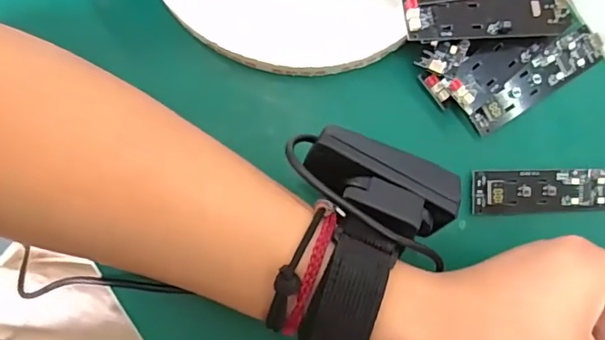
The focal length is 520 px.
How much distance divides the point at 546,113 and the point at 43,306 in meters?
0.351

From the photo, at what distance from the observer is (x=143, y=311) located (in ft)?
0.885

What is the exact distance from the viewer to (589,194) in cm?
27.4

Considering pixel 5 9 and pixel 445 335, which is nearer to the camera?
pixel 445 335

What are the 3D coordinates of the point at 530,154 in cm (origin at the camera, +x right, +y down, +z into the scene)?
(12.7, -0.9, 27.6)

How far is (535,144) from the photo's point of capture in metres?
0.277

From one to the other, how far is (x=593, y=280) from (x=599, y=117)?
0.428ft

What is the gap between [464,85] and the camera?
26.5 centimetres

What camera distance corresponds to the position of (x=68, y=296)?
37.6cm

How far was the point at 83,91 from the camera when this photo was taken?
0.696 feet

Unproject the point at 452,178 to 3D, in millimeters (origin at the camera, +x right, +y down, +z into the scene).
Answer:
(71, 4, 237)

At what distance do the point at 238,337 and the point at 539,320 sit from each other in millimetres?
150

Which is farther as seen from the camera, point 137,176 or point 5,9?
point 5,9

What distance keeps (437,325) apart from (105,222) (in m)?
0.132

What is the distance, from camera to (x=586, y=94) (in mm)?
282

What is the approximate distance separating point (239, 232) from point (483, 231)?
14.4cm

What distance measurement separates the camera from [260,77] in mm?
282

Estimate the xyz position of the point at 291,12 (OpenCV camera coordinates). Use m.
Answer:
(-0.005, -0.083, 0.277)

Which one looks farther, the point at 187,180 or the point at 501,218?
the point at 501,218

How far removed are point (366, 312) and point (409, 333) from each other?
20mm

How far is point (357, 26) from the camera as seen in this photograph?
0.275 meters
